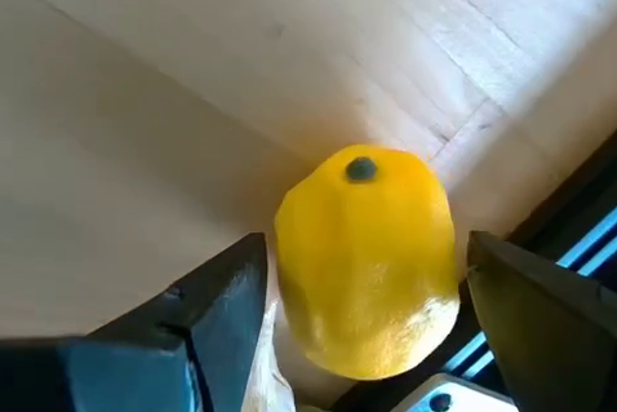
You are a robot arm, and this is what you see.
### How wide does the lemon at pixel (368,273) measure, in inches? Leave out the unit.
1.7

### camera to the lemon at pixel (368,273) distance pls
Give it in inches. Leave out the unit.
3.7

